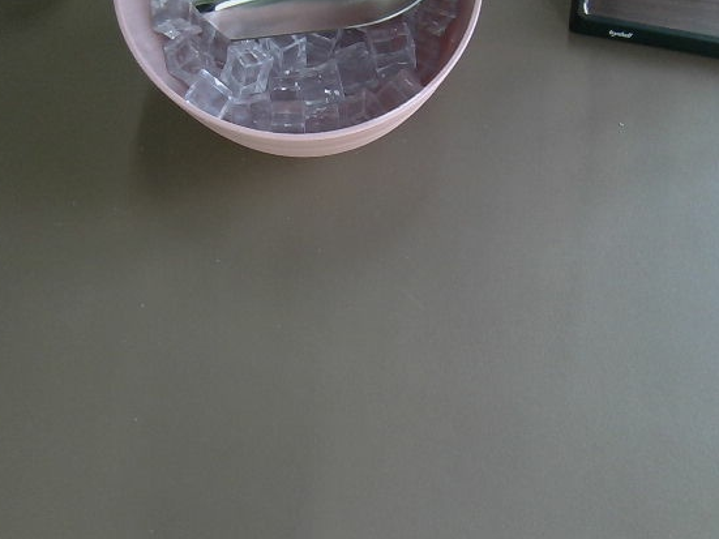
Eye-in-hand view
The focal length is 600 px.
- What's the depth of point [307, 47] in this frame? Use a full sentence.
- Point [307, 47] is at a depth of 34.4 cm.
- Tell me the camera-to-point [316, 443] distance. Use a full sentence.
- Point [316, 443] is at a depth of 35.9 cm.
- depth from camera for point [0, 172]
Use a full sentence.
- In camera coordinates, point [0, 172] has a depth of 39.2 cm.
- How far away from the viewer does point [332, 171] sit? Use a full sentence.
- Along the camera's viewing axis, point [332, 171] is 39.6 cm out.
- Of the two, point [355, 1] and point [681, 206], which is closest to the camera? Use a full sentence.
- Of point [355, 1] and point [681, 206], the camera is closer to point [355, 1].
